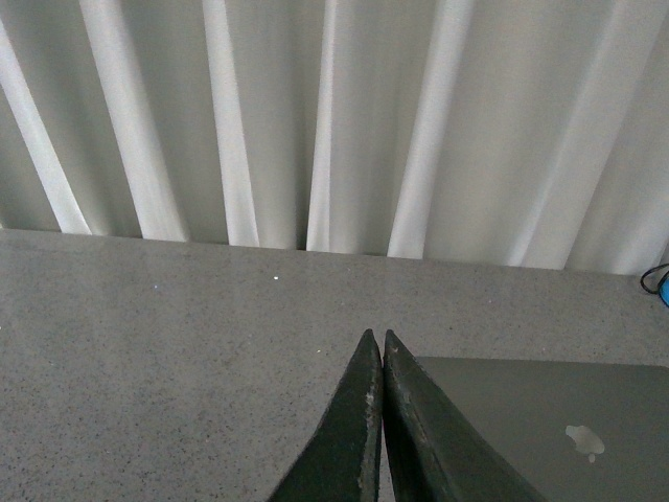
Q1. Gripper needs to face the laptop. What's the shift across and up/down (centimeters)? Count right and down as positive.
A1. +23.4, +27.8

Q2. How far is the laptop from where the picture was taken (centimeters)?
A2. 40.6

